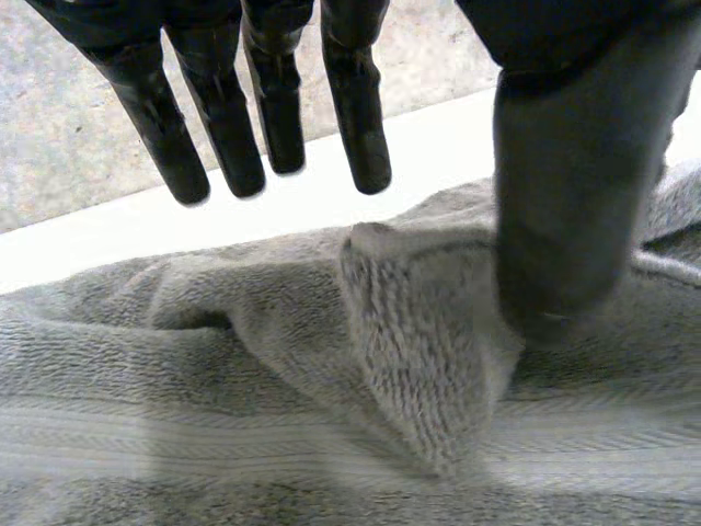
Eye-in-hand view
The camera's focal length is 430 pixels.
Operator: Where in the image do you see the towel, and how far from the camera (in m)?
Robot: column 219, row 385, 0.191 m
